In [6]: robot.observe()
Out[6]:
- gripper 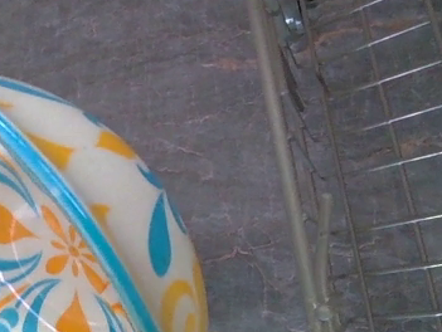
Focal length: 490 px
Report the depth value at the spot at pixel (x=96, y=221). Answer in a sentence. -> Relative to the camera, the spot at pixel (x=96, y=221) sits at a depth of 6.5 centimetres.
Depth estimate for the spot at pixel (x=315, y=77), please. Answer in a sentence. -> The range from the camera to the spot at pixel (x=315, y=77) is 41.1 centimetres.
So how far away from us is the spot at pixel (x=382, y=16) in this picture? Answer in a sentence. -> The spot at pixel (x=382, y=16) lies at roughly 40.4 centimetres from the camera.
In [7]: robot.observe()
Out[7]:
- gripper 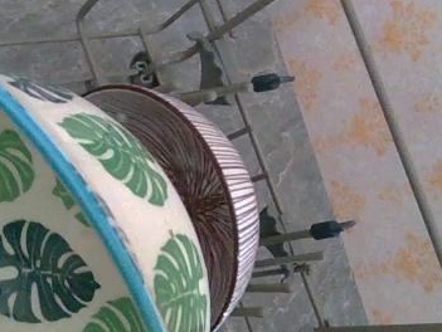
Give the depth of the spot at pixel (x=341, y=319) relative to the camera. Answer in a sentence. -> The spot at pixel (x=341, y=319) sits 43.6 centimetres from the camera.
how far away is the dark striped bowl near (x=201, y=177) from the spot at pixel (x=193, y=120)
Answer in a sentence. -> The estimated distance from the dark striped bowl near (x=201, y=177) to the spot at pixel (x=193, y=120) is 2.1 centimetres.
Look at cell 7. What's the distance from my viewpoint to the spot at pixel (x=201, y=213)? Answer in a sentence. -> The distance from the camera to the spot at pixel (x=201, y=213) comes out to 17.4 centimetres.
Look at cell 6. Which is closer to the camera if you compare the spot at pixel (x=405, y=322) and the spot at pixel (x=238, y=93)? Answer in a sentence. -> Between the spot at pixel (x=405, y=322) and the spot at pixel (x=238, y=93), the lens is nearest to the spot at pixel (x=405, y=322).
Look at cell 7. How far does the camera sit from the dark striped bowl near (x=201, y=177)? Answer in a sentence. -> Relative to the camera, the dark striped bowl near (x=201, y=177) sits at a depth of 17.5 centimetres.
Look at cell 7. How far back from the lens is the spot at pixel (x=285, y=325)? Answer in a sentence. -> The spot at pixel (x=285, y=325) lies at roughly 38.5 centimetres from the camera.
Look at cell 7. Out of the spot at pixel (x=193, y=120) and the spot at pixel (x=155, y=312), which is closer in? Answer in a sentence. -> Of the spot at pixel (x=193, y=120) and the spot at pixel (x=155, y=312), the camera is closer to the spot at pixel (x=155, y=312).
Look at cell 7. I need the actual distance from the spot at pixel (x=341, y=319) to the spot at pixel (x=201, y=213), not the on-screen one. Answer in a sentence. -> The distance separating the spot at pixel (x=341, y=319) and the spot at pixel (x=201, y=213) is roughly 30.8 centimetres.
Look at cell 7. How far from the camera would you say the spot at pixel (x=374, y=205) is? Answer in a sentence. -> The range from the camera to the spot at pixel (x=374, y=205) is 51.2 centimetres.
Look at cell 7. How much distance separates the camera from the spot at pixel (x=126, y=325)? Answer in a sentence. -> The camera sees the spot at pixel (x=126, y=325) at a depth of 13.5 centimetres.
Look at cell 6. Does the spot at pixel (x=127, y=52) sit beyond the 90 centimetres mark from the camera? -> no
